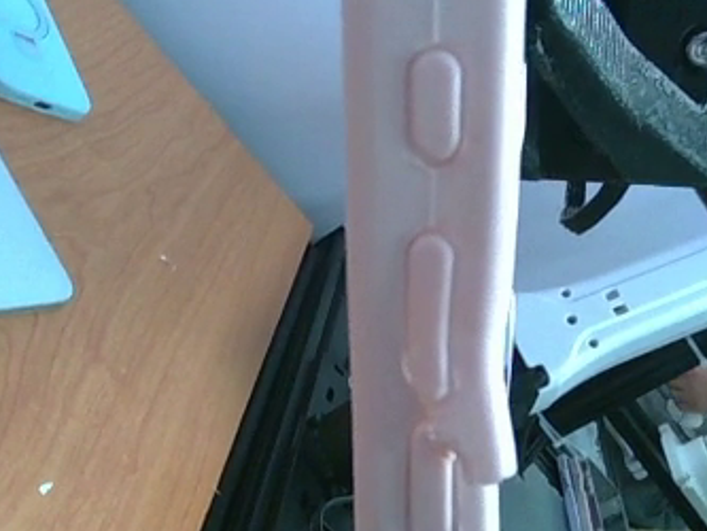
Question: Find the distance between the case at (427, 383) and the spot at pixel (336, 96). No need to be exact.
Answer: 70 cm

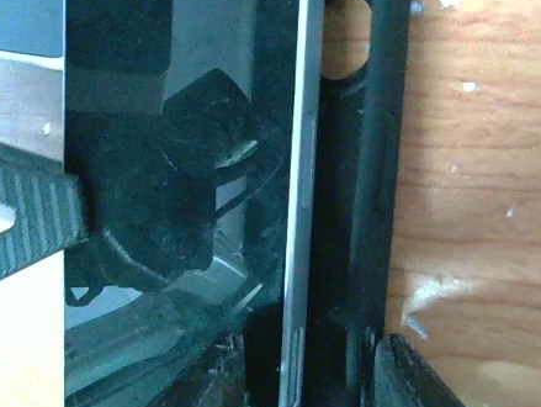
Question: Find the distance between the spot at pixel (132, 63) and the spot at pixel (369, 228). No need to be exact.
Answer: 6 cm

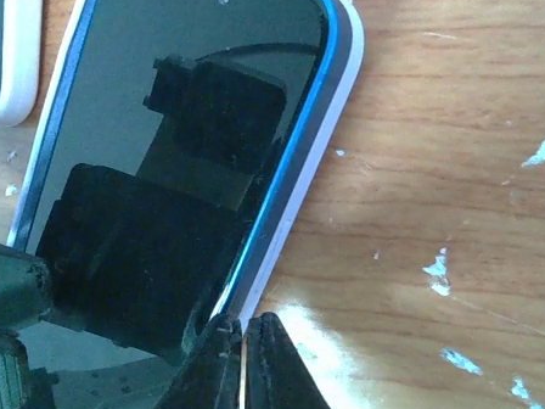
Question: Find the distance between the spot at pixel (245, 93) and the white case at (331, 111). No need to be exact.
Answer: 2 cm

